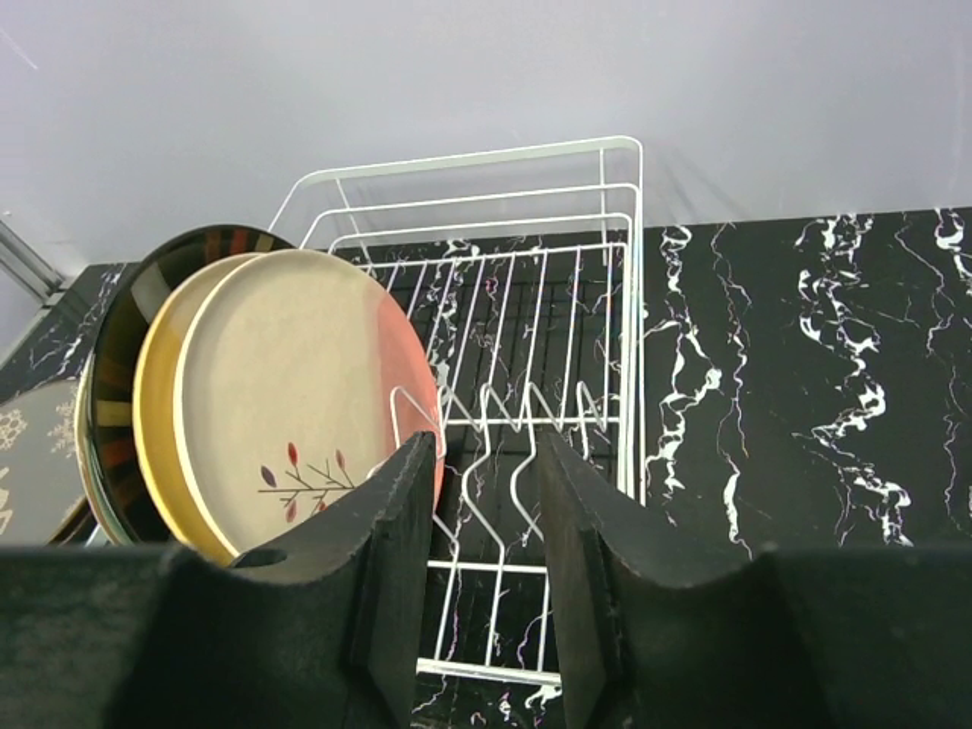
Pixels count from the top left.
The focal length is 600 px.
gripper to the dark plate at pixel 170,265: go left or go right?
left
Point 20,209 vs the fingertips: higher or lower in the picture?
higher
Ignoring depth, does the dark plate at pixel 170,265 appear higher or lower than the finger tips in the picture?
higher
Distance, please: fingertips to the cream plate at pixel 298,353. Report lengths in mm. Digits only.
230
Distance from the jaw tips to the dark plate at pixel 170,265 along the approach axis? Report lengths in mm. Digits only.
166
